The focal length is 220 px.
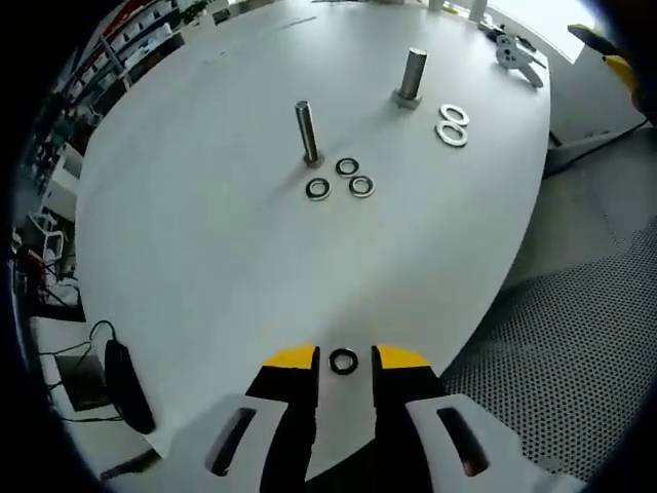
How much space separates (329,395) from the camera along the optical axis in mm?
126

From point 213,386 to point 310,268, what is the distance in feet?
0.421

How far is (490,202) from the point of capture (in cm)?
15.8

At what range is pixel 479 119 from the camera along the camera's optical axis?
0.186m

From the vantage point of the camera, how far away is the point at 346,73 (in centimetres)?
20.4

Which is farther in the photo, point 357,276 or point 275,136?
point 275,136

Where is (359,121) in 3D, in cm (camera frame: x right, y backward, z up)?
(1.6, -18.0, 12.2)

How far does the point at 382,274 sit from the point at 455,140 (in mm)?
155

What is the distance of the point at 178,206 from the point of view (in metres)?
0.163

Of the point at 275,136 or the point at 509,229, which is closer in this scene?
the point at 509,229

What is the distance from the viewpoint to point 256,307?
141 mm

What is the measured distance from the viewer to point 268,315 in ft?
0.458

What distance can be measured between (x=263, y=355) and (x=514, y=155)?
0.316 meters

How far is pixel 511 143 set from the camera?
0.178 meters

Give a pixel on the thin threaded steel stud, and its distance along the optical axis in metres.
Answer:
(306, 133), 0.132 metres

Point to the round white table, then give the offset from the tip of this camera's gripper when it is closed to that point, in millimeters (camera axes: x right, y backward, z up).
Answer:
(206, 236), offset (-110, -30, 62)

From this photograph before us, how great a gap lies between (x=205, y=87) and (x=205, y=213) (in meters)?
0.251

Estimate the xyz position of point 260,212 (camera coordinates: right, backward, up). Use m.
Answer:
(-0.064, -0.158, 0.030)
